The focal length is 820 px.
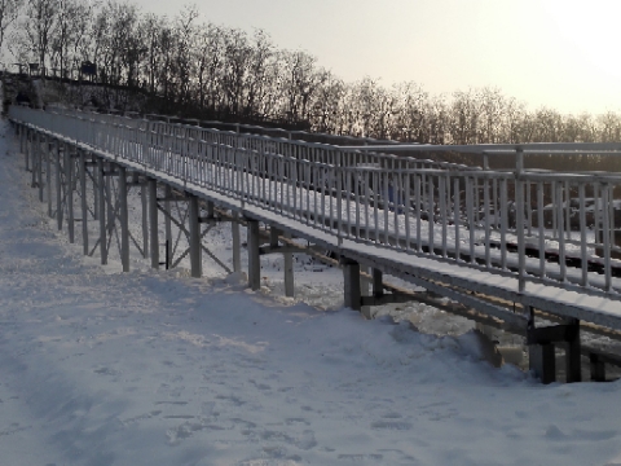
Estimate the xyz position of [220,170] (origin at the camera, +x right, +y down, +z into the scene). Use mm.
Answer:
(-1412, -986, 12881)

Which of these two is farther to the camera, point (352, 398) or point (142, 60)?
point (142, 60)

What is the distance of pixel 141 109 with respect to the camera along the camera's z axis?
179 ft

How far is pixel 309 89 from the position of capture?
5647cm

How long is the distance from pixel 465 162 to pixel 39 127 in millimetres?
15501

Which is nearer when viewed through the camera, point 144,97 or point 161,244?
point 161,244

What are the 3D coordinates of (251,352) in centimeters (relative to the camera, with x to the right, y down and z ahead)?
(-55, 111, 761)

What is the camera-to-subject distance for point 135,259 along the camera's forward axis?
869 inches

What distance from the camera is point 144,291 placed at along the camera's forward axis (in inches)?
461

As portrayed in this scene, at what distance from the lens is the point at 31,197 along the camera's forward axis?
30.5 m

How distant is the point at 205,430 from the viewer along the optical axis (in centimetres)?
505

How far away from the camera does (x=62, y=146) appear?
83.1 feet

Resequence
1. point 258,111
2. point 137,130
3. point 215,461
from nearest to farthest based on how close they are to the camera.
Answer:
point 215,461, point 137,130, point 258,111

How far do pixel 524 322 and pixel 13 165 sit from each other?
31.5 m

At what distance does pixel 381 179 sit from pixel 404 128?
39.1 meters

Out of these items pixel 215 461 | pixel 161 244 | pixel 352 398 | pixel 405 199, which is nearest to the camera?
pixel 215 461

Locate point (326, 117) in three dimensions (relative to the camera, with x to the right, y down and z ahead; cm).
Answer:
(106, -758, 5365)

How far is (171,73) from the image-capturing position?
60945 mm

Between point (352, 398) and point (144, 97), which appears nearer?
point (352, 398)

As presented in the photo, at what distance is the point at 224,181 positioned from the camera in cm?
1279

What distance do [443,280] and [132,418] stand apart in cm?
290

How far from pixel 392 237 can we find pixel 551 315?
2.18 metres

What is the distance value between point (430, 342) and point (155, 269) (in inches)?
342
